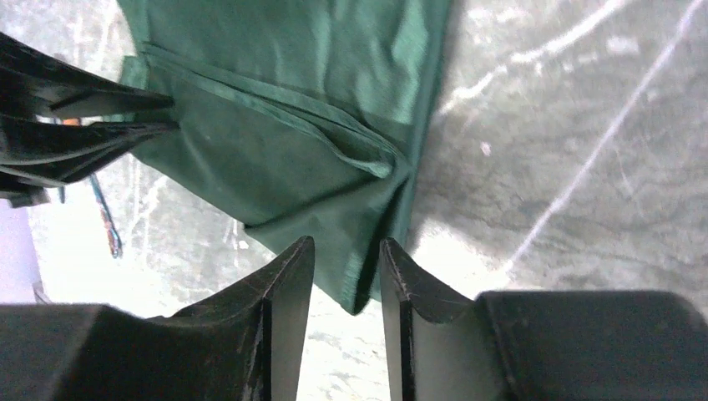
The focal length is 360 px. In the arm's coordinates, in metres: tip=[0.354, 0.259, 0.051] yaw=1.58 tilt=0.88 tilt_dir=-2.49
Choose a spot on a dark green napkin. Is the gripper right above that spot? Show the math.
Dark green napkin: at (298, 78)
Where the gripper would land: (388, 226)
Offset right in the picture ≈ -0.056 m
Offset up in the picture ≈ 0.072 m
Picture right, in the arm's axes = (cos(yaw), sin(yaw)) = (cos(1.58), sin(1.58)) = (-0.009, 1.000)
Picture up, in the arm's axes = (-sin(yaw), cos(yaw)) = (-1.000, -0.009)
Move = offset right × picture right + offset up × picture up = -0.056 × (-0.009, 1.000) + 0.072 × (-1.000, -0.009) = (-0.071, -0.057) m
Goal = tip + move = (0.354, 0.259) + (-0.071, -0.057) = (0.283, 0.202) m
Length of the move = √((-0.071)² + (-0.057)²) = 0.091 m
Lined up (within 0.02 m)? 0.091 ≥ 0.02, so no
